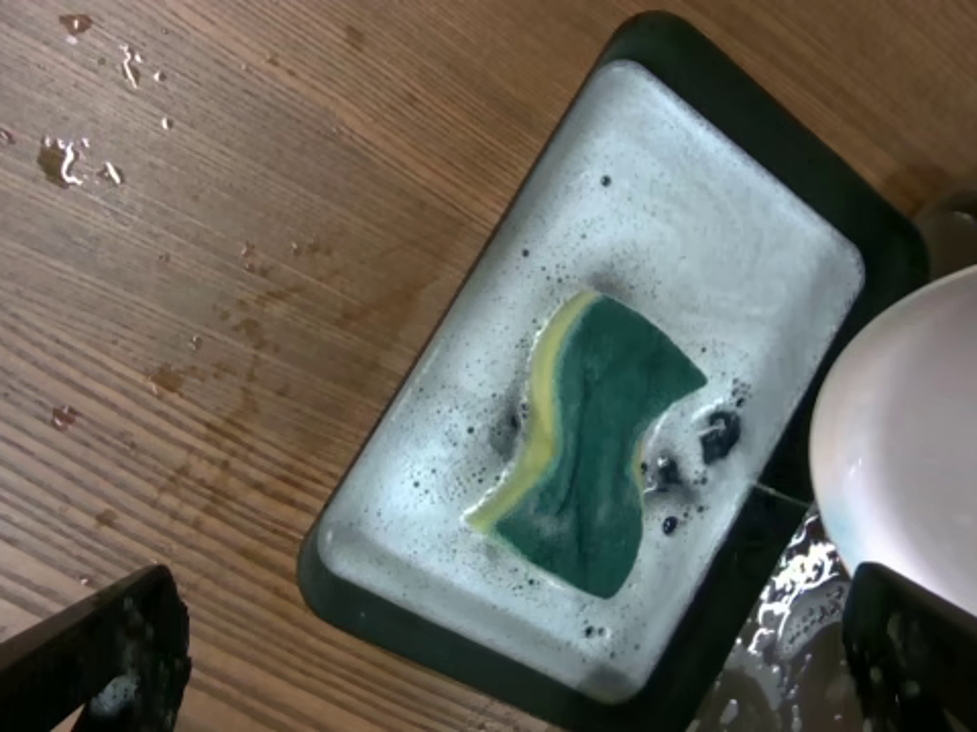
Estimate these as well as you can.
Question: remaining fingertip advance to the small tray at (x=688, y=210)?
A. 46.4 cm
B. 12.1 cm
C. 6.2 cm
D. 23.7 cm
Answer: D

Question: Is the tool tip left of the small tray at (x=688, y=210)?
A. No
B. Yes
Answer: B

